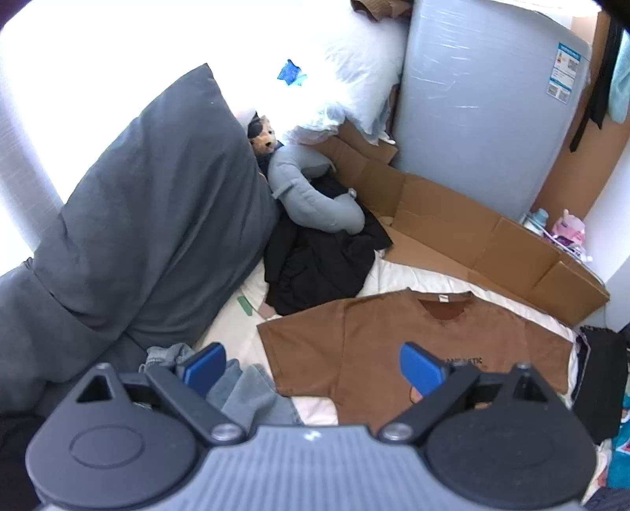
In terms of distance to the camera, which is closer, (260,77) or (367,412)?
(367,412)

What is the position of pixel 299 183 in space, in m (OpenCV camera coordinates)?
(-0.036, -0.201, 0.617)

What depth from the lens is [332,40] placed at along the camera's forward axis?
0.48 metres

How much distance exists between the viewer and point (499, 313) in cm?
66.5

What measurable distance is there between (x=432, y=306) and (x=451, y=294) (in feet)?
0.24

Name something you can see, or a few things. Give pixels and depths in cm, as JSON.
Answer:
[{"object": "grey garment", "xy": [244, 389], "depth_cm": 49.4}, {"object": "grey neck pillow", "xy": [315, 197], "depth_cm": 62.8}, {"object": "brown T-shirt", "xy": [394, 338], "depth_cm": 62.5}, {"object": "wrapped grey mattress", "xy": [480, 114], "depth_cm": 51.3}, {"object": "cream sheet", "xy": [236, 334], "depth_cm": 62.9}, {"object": "dark grey pillow", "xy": [158, 220], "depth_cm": 41.9}]

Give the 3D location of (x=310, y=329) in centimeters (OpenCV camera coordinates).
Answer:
(-1.0, 11.7, 61.5)

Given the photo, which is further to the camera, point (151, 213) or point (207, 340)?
point (207, 340)

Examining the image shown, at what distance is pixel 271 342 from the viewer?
0.60m

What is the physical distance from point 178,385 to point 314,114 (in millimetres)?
656

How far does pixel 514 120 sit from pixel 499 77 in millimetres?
107

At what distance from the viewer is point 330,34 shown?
470 millimetres

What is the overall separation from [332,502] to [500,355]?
73.9 centimetres

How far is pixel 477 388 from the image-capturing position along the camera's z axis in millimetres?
79

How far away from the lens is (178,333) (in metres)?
0.53

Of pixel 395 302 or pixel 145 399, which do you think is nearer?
pixel 145 399

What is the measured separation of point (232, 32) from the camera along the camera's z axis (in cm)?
54.7

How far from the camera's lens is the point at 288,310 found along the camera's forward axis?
0.66 meters
